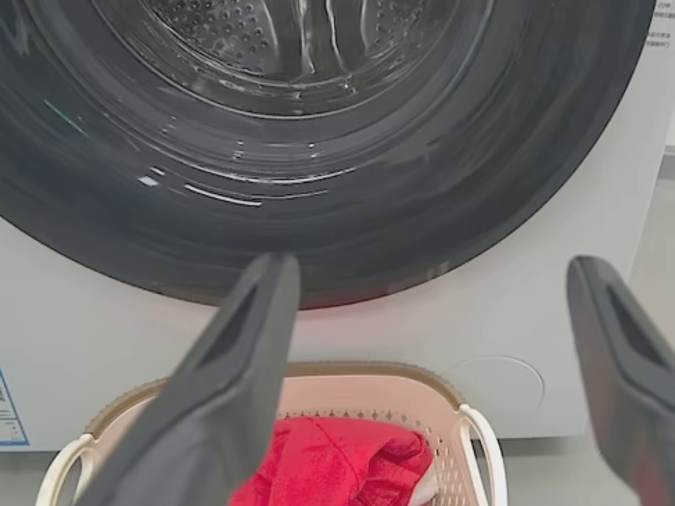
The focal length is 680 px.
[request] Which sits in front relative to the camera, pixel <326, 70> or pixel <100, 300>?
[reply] Pixel <326, 70>.
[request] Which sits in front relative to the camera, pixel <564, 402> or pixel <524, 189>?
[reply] Pixel <524, 189>.
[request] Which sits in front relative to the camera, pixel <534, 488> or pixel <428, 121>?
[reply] Pixel <428, 121>.
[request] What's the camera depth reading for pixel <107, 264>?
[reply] ~19.4 in.
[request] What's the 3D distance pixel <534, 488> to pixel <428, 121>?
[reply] ~14.6 in.
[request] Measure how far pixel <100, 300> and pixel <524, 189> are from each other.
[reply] ~12.6 in.
